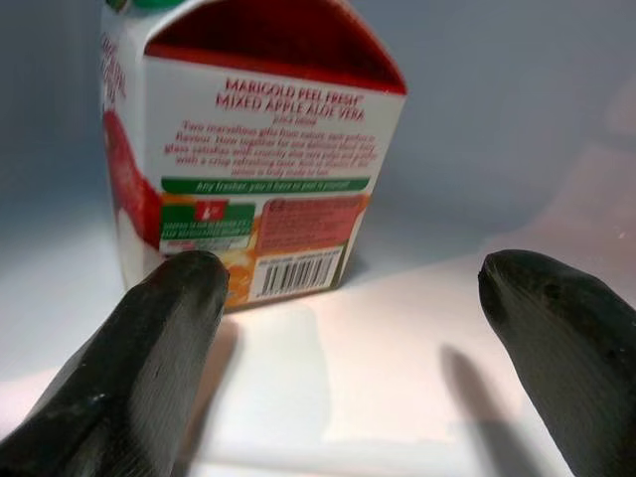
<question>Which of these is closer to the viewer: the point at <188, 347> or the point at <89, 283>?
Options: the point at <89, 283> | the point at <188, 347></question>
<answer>the point at <188, 347></answer>
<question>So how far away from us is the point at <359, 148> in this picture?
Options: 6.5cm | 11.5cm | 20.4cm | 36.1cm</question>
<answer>11.5cm</answer>
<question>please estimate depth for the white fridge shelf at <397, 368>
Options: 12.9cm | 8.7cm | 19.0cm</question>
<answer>12.9cm</answer>
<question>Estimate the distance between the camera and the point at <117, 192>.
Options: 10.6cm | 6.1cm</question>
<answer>10.6cm</answer>
